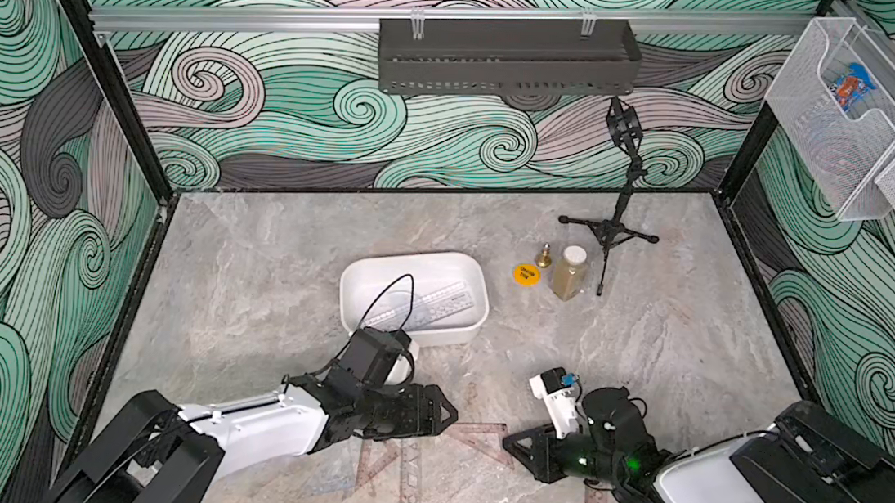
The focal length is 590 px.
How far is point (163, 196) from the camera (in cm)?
125.8
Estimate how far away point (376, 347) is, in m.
0.71
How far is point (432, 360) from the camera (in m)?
0.99
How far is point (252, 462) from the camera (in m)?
0.57
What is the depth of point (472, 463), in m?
0.88
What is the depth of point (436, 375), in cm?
97.1
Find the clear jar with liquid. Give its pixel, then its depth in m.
(569, 276), 1.007 m
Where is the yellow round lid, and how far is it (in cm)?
(524, 274), 109.9 cm
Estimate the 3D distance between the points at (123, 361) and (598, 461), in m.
0.76
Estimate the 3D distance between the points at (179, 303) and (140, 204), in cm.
26.4
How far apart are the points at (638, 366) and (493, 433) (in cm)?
27.6
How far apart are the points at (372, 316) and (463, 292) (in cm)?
17.1
